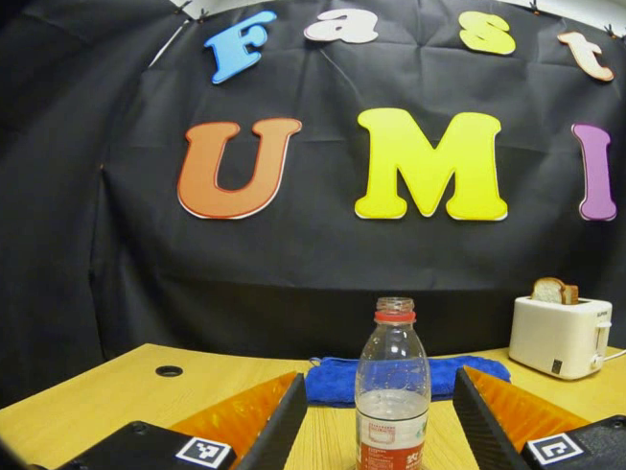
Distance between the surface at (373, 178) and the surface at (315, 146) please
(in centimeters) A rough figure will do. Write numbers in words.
Sixteen centimetres
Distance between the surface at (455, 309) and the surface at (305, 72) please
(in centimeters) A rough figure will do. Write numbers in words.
Seventy-seven centimetres
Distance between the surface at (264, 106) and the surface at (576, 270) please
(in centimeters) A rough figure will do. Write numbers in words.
Ninety-one centimetres
